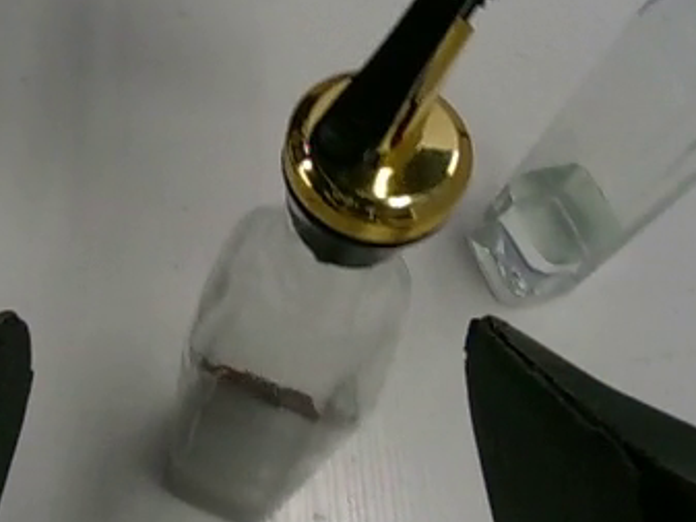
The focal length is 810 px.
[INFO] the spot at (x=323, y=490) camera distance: 37.9 cm
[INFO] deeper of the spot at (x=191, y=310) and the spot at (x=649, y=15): the spot at (x=191, y=310)
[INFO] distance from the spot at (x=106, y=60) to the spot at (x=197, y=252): 13.3 cm
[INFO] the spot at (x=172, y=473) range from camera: 35.7 cm
